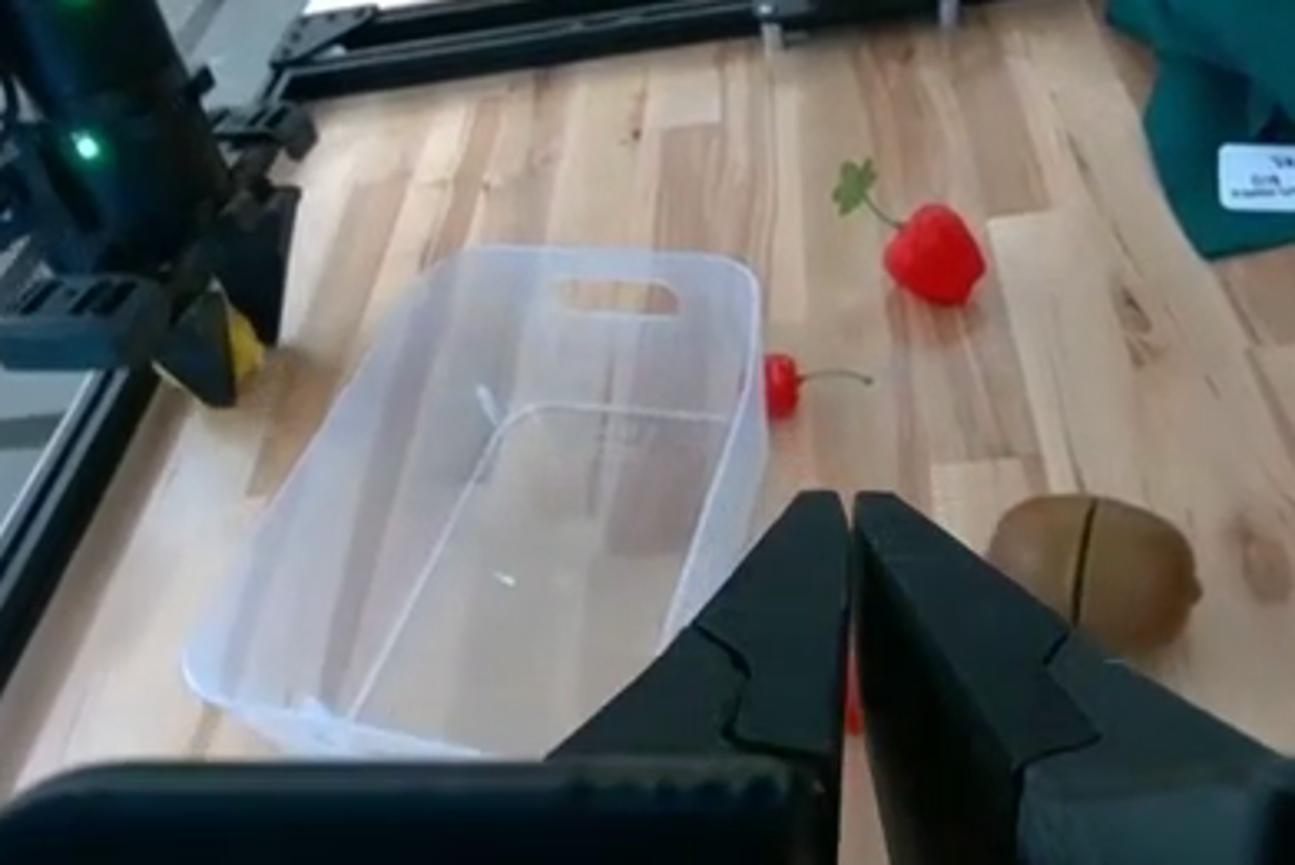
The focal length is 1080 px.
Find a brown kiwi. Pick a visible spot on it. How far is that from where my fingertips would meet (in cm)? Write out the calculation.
Where the fingertips would meet: at (866, 550), depth ≈ 11.0 cm
Brown kiwi: at (1084, 548), depth ≈ 34.0 cm
Forward = object depth - fingertip depth = 34.0 - 11.0 = 23.0 cm
Right of the fingertips ≈ 9.1 cm
Down from the fingertips ≈ 4.0 cm
Distance = √(forward² + right² + down²) = √(23.0² + 9.1² + 4.0²) = 25.1 cm
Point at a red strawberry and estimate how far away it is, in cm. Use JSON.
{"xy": [932, 253], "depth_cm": 47.1}
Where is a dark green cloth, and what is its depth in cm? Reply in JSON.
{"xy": [1283, 14], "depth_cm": 51.2}
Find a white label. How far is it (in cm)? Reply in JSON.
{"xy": [1276, 180], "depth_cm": 50.1}
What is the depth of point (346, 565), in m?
0.43
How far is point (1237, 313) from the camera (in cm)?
45.6
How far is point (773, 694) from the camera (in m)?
0.07
